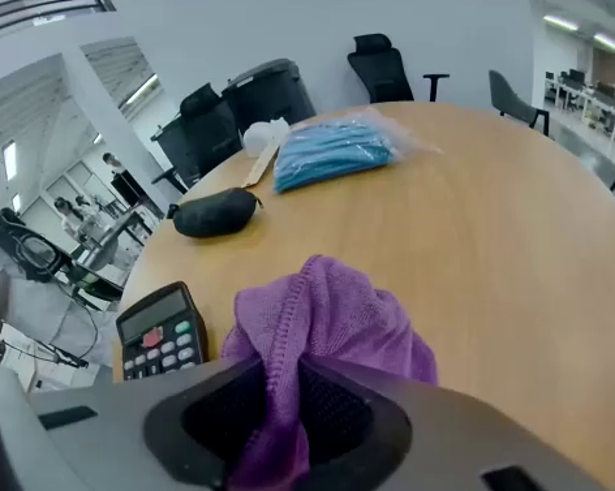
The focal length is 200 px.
The distance from the camera to the spot at 301,198 comes out to 29.6 cm.
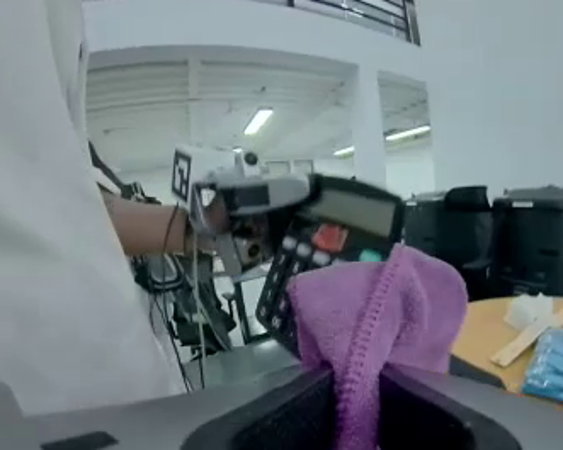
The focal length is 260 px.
The distance from the camera to the spot at 415,102 comes out to 363.7 cm.
